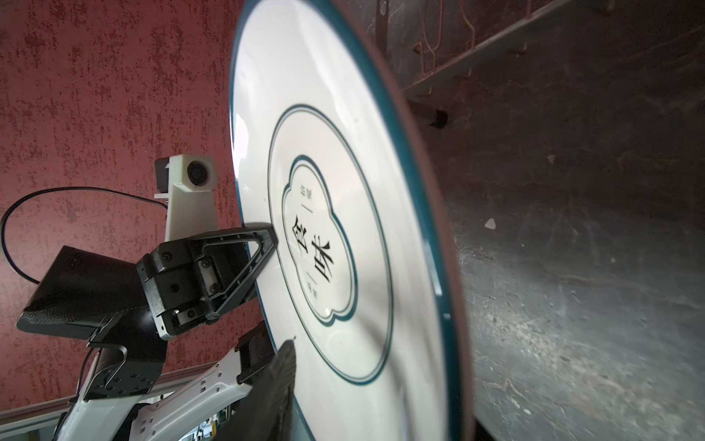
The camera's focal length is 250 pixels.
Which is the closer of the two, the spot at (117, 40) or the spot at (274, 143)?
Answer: the spot at (274, 143)
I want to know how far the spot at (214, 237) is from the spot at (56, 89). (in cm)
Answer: roughly 53.8 centimeters
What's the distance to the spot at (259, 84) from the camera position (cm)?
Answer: roughly 12.4 centimeters
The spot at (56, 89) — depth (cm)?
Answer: roughly 44.7 centimeters
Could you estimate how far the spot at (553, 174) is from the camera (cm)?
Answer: roughly 16.7 centimeters
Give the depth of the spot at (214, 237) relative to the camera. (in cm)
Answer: roughly 20.0 centimeters
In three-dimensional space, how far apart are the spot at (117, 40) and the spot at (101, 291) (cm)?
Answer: roughly 50.3 centimeters
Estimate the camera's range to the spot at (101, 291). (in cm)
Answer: roughly 21.8 centimeters
